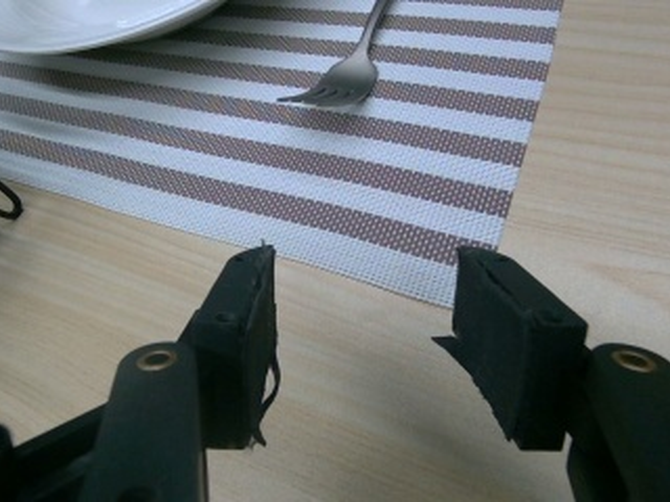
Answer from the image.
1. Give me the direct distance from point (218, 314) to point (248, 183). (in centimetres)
11.6
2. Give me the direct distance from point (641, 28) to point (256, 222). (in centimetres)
17.6
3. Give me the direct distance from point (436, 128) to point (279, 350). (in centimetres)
10.4
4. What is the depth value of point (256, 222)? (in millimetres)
171
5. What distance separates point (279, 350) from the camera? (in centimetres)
14.5
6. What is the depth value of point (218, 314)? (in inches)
2.9
